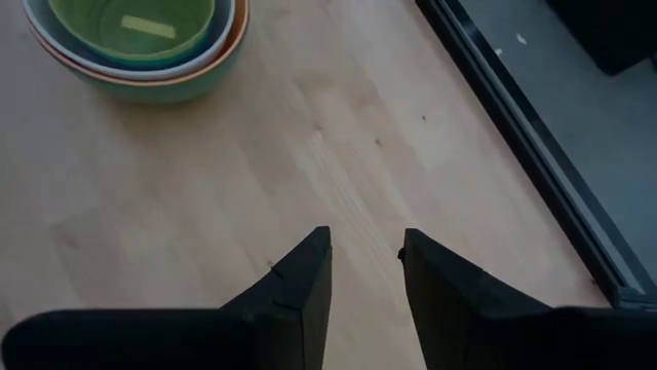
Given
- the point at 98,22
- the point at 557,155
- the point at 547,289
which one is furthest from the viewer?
the point at 557,155

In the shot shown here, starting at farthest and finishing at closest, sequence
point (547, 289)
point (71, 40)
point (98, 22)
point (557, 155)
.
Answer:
1. point (557, 155)
2. point (547, 289)
3. point (98, 22)
4. point (71, 40)

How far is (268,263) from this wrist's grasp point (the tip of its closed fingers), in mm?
229

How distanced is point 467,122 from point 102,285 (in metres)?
0.433

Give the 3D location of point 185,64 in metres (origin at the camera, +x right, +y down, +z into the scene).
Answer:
(-0.121, -0.102, 0.277)

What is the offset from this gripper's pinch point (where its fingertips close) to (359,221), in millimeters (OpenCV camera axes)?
(22, 19, 247)

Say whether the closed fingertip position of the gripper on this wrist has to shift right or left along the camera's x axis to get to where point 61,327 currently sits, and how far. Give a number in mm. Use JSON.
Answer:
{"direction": "left", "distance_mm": 40}

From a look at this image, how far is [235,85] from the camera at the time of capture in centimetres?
36.0

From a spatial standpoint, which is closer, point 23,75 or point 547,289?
point 23,75

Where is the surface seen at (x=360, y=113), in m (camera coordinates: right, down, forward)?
(0.037, -0.085, 0.390)

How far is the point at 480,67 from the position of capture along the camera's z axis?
1.424 ft

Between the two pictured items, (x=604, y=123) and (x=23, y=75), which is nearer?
(x=23, y=75)

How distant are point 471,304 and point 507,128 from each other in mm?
433

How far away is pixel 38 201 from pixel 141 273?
0.354ft

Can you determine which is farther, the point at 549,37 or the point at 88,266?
the point at 549,37

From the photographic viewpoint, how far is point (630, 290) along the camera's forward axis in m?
0.397

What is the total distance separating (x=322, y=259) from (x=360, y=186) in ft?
0.945

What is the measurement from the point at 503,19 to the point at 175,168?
177.1 cm

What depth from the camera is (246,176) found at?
337 mm

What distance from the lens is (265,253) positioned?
1.056ft

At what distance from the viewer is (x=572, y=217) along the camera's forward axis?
41.1 centimetres

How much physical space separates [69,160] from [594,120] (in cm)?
194.0

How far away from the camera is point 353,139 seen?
1.244 feet

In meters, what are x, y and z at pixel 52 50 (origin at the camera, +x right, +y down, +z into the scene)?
(-0.213, -0.104, 0.253)

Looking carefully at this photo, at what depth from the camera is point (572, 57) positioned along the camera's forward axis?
161.2cm

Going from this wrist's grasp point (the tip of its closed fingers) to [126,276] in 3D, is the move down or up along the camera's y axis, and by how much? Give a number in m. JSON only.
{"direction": "down", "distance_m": 0.060}

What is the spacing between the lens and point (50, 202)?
288mm
